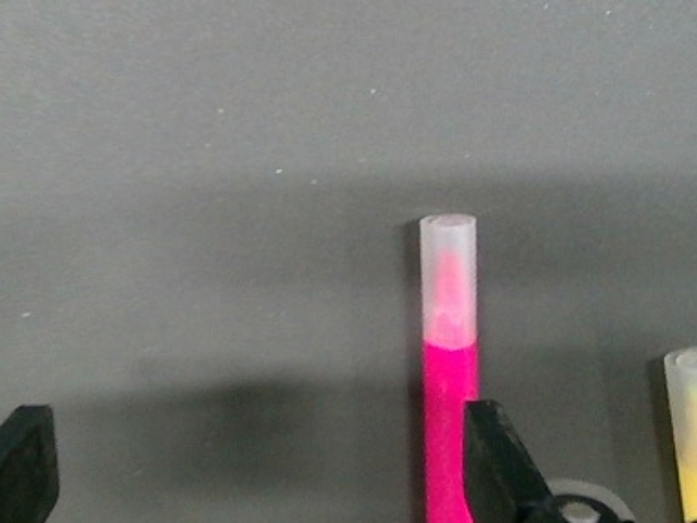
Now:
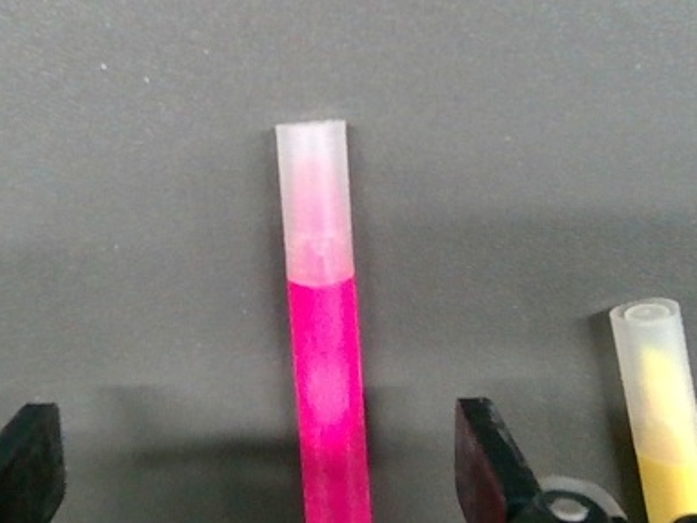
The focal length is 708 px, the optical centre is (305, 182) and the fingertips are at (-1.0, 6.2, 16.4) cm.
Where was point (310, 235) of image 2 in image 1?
[448, 309]
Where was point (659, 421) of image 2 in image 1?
out of view
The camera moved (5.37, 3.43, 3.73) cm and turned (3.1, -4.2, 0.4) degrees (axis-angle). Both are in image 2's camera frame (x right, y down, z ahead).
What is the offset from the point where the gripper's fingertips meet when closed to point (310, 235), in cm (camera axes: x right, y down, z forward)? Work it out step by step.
Same point in image 1: (448, 309)
Lens distortion: small
Corrected for the turn = (448, 309) rotated by (-3.1, 4.2, -0.4) degrees = (506, 350)
Parallax in x = 506 - 310 = 196 px
Pixels from centre = 506 - 305 = 201 px
Depth = (focal length * move right - pixels from centre * move ahead) / parallax = (708 * 5.37 - 201 * 3.73) / 196 = (3801.96 - 749.73) / 196 = 3052.23 / 196 = 15.6 cm
Right of the camera = (x - centre x) * depth / focal length = (310 - 305) * 15.6 / 708 = 0.1 cm
Down from the camera = (y - centre y) * depth / focal length = (235 - 182) * 15.6 / 708 = 1.2 cm
Offset = (right, down, depth) - fingertips = (0.1, 1.2, 15.6) - (-1.0, 6.2, 16.4) = (1.1, -5.0, -0.8) cm
Between the fingers? no
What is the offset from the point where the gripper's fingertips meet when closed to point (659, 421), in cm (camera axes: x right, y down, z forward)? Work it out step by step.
Same point in image 1: out of view, so can't triangulate
Estimated depth ~ 15.9 cm
Right of the camera = (x - centre x) * depth / focal length = (659 - 305) * 15.9 / 708 = 8.0 cm
Down from the camera = (y - centre y) * depth / focal length = (421 - 182) * 15.9 / 708 = 5.4 cm
Offset = (right, down, depth) - fingertips = (8.0, 5.4, 15.9) - (-1.0, 6.2, 16.4) = (9.0, -0.8, -0.5) cm
Between the fingers? no
